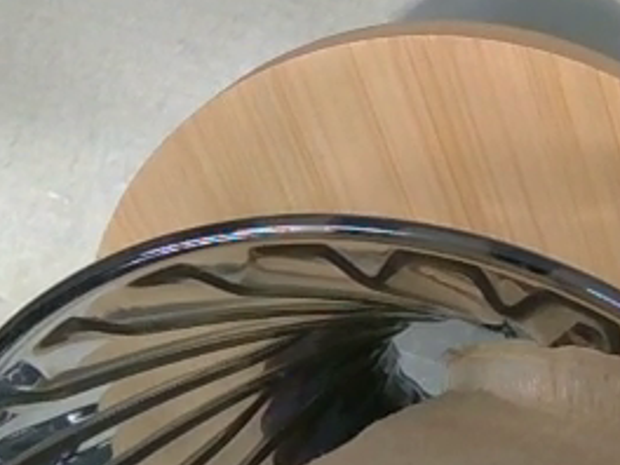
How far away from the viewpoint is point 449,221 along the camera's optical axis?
148mm

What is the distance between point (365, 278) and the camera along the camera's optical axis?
0.105 m

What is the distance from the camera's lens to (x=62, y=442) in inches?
5.02

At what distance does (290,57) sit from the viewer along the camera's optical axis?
0.479ft

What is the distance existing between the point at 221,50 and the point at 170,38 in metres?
0.015

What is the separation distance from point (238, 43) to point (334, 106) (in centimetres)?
15.8

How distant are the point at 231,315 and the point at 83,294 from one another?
2.3 cm

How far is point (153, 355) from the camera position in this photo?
126 millimetres

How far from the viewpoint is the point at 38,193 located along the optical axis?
33.3 cm

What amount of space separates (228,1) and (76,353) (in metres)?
0.194

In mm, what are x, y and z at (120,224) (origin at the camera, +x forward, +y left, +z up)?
(163, 29, 1)

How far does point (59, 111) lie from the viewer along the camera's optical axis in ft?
1.052

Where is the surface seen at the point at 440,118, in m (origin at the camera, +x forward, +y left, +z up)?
(0.143, -0.018, 0.015)

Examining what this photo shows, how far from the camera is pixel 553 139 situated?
0.140 metres

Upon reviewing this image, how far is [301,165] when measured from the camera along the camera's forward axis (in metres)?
0.151

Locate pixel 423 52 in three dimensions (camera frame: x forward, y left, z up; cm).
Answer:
(14.1, -1.6, 2.4)

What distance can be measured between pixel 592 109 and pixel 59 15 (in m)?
0.208
